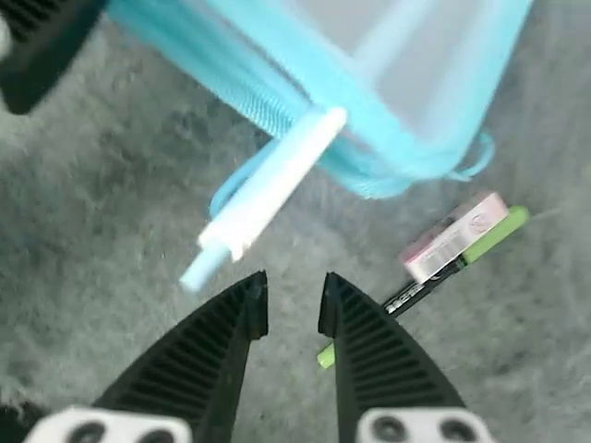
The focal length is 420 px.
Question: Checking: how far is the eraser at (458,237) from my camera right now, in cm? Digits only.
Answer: 22.1

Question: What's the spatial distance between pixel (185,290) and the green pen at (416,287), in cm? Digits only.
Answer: 12.8

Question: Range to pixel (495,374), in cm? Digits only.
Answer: 25.1

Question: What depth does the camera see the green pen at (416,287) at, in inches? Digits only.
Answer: 9.2

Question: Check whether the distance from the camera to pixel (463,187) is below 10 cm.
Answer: no

